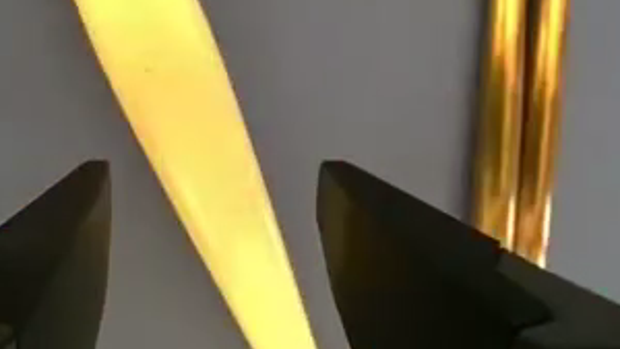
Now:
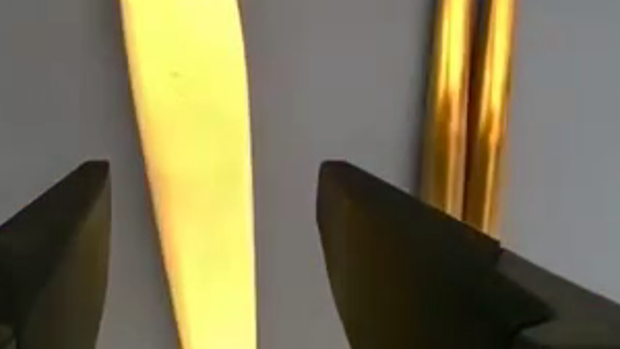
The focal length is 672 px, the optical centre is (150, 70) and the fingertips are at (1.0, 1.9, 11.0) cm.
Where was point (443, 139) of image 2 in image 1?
[499, 96]
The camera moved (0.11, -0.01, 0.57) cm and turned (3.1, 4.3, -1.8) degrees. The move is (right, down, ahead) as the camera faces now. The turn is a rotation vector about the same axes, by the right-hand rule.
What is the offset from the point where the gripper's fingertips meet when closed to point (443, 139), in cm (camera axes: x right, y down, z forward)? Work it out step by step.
In image 1: (499, 96)
Lens distortion: small
With the camera's turn undone = (499, 96) rotated by (-3.1, -4.3, 1.8) degrees = (437, 141)
Shift in x = 437 - 443 = -6 px, too small to triangulate
Depth by eye ~ 14.0 cm
Right of the camera = (x - centre x) * depth / focal length = (443 - 150) * 14.0 / 672 = 6.1 cm
Down from the camera = (y - centre y) * depth / focal length = (139 - 70) * 14.0 / 672 = 1.4 cm
Offset = (right, down, depth) - fingertips = (6.1, 1.4, 14.0) - (1.0, 1.9, 11.0) = (5.1, -0.5, 3.0) cm
Is that point where the fingertips would close? no
